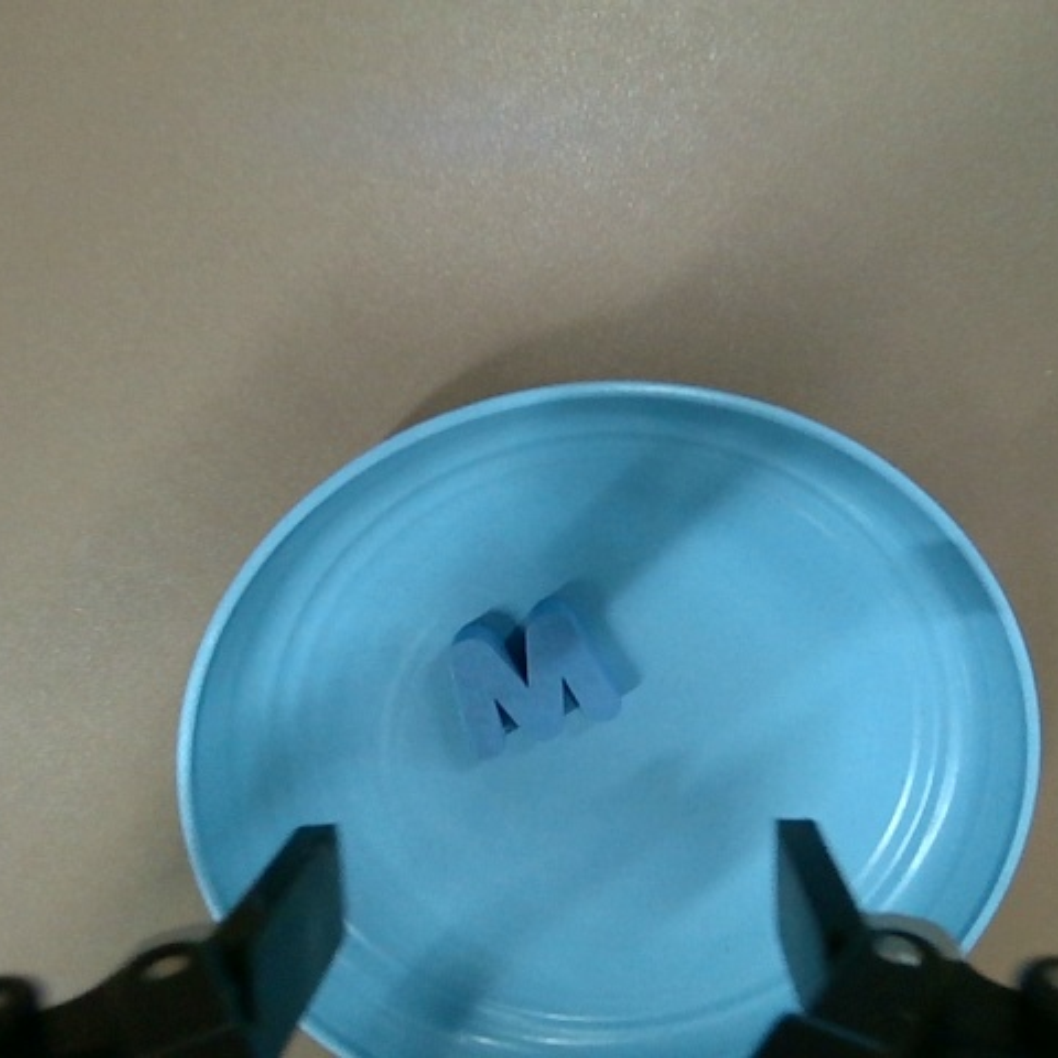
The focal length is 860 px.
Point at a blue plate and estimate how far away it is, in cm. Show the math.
Pixel: (810, 638)
Opposite edges: (184, 720), (1037, 720)
Span in pixels = 1037 - 184 = 853 px
Actual span: about 19.0 cm
Depth = focal length * actual span / span in pixels = 860 * 19.0 / 853 = 19.2 cm
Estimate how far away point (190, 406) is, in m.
0.189
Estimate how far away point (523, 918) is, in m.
0.229
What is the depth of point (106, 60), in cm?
16.9
